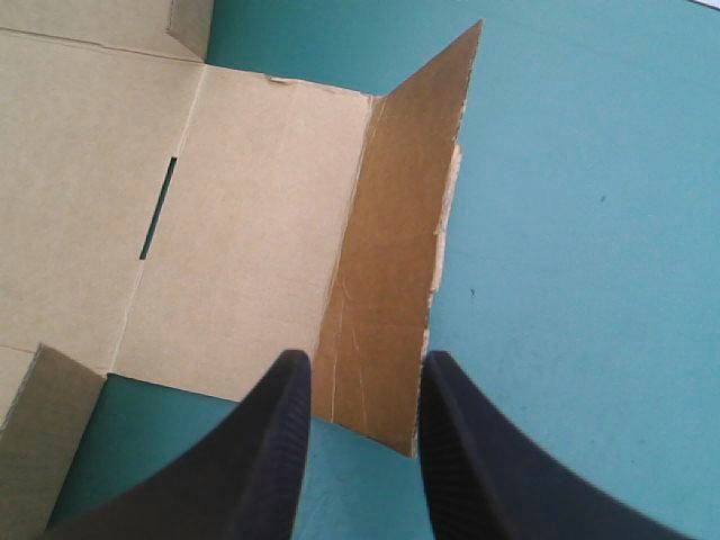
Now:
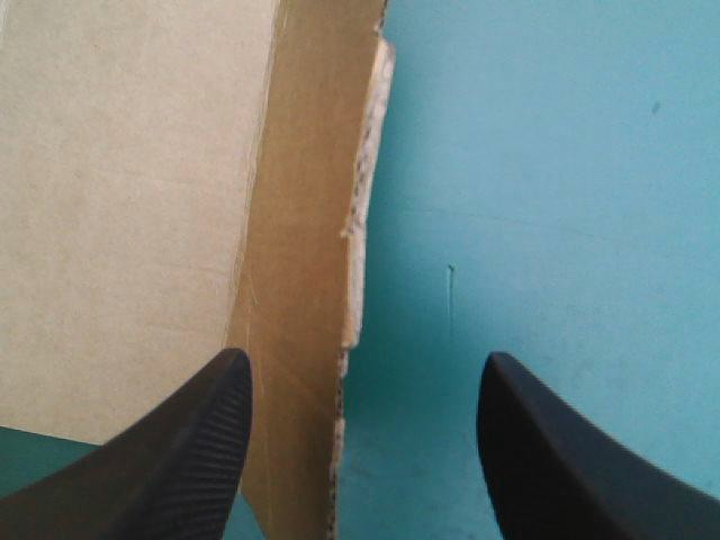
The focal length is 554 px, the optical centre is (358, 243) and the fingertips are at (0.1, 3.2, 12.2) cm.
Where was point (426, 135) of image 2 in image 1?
[460, 206]
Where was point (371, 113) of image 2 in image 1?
[451, 177]
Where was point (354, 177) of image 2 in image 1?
[442, 206]
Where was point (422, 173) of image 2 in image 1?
[456, 230]
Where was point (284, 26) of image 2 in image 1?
[373, 136]
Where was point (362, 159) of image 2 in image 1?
[446, 198]
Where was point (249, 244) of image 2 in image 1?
[342, 266]
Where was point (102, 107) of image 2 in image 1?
[252, 177]
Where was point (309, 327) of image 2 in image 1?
[403, 292]
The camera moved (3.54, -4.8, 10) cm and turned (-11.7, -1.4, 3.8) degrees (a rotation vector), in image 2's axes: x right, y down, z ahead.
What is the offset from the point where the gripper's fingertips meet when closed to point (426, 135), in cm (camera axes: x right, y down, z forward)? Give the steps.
In image 1: (460, 206)
Lens distortion: small
Without the rotation = (460, 206) rotated by (11.7, 1.4, -3.8) degrees = (471, 81)
Shift in y = 81 - 135 = -54 px
Pixels from centre = 81 - 243 = -162 px
Depth = (focal length * move down - pixels from centre * move ahead) / shift = (554 * (-4.8) - (-162) * 10) / (-54) = (-2659.2 - (-1620)) / (-54) = -1039.2 / (-54) = 19.2 cm
Right of the camera = (x - centre x) * depth / focal length = (426 - 358) * 19.2 / 554 = 2.4 cm
Down from the camera = (y - centre y) * depth / focal length = (135 - 243) * 19.2 / 554 = -3.7 cm
Offset = (right, down, depth) - fingertips = (2.4, -3.7, 19.2) - (0.1, 3.2, 12.2) = (2.3, -6.9, 7.0) cm
Would the fingertips close on that exact spot? no
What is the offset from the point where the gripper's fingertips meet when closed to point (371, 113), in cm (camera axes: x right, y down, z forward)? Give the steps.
In image 1: (451, 177)
Lens distortion: small
Without the rotation = (451, 177) rotated by (11.7, 1.4, -3.8) degrees = (461, 50)
Shift in x = 461 - 371 = 90 px
Pixels from centre = 461 - 358 = 103 px
Depth = (focal length * move right - pixels from centre * move ahead) / shift = (554 * 3.54 - 103 * 10) / 90 = (1961.16 - 1030) / 90 = 931.16 / 90 = 10.3 cm
Right of the camera = (x - centre x) * depth / focal length = (371 - 358) * 10.3 / 554 = 0.2 cm
Down from the camera = (y - centre y) * depth / focal length = (113 - 243) * 10.3 / 554 = -2.4 cm
Offset = (right, down, depth) - fingertips = (0.2, -2.4, 10.3) - (0.1, 3.2, 12.2) = (0.1, -5.6, -1.9) cm
Would the fingertips close on that exact spot? no
